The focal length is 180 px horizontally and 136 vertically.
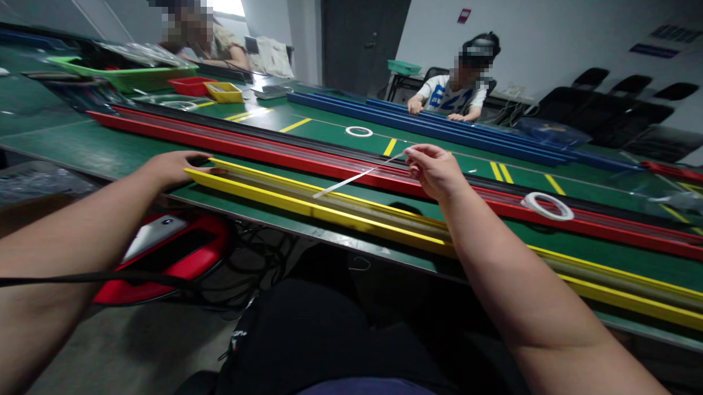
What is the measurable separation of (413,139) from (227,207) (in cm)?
77.4

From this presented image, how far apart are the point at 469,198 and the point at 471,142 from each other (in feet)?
2.110

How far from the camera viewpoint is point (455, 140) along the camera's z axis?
71.8 cm

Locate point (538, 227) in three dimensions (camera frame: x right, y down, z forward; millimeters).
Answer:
(470, 101, 406)

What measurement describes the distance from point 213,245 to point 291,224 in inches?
11.27

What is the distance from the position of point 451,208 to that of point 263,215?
35.2 cm

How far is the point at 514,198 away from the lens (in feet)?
1.465

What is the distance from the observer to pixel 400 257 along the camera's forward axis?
1.041 feet

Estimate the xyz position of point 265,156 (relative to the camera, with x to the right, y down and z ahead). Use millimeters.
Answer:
(-214, -137, 461)

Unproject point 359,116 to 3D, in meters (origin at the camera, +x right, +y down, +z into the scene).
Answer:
(0.036, -0.490, 0.795)

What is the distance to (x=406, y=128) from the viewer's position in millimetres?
748

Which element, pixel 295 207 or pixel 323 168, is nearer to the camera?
pixel 295 207

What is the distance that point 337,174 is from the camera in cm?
44.4

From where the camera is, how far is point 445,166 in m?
0.274

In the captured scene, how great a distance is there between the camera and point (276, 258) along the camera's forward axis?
0.992m

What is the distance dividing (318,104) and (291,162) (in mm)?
577

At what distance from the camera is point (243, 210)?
37.6 centimetres

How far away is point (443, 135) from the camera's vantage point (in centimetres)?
71.6

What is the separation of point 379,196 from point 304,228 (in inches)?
7.79
